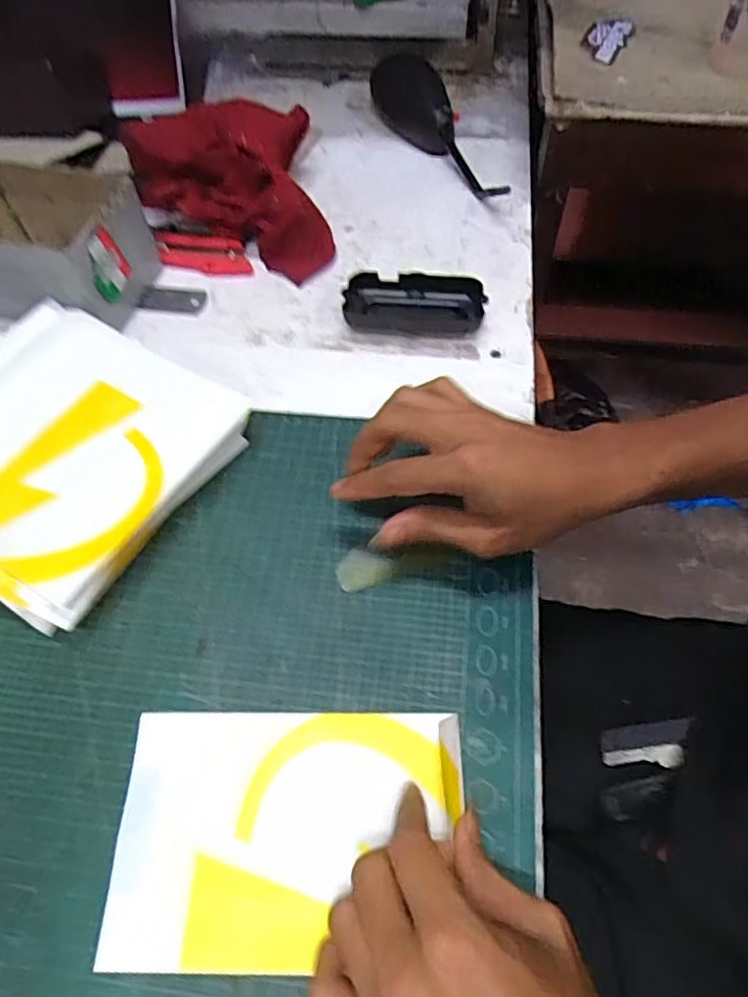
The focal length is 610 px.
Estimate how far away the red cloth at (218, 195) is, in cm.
55.8
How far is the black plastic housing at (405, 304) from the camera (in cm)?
49.4
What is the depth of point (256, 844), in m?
0.307
